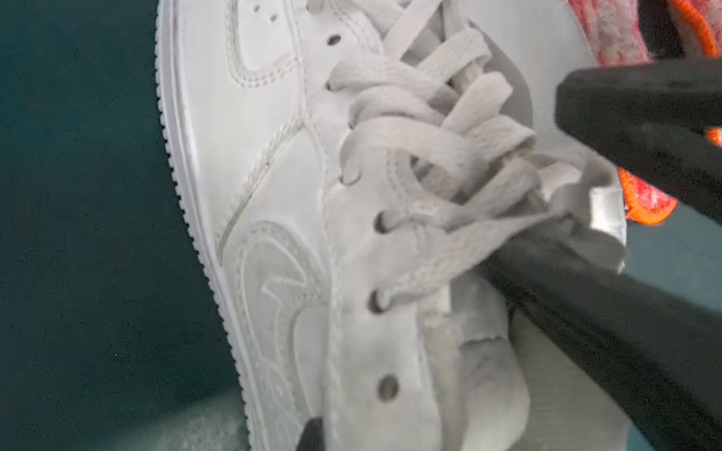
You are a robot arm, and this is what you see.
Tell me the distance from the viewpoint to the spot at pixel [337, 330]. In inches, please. Approximately 2.9in.
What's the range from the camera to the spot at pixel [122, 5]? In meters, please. Estimated at 0.148m.
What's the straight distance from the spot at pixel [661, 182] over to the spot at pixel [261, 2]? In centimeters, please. The distance is about 10.4cm.
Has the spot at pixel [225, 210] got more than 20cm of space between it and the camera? No.
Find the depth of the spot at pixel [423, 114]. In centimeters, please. 9.6cm, roughly.
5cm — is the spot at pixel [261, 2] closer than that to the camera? No.
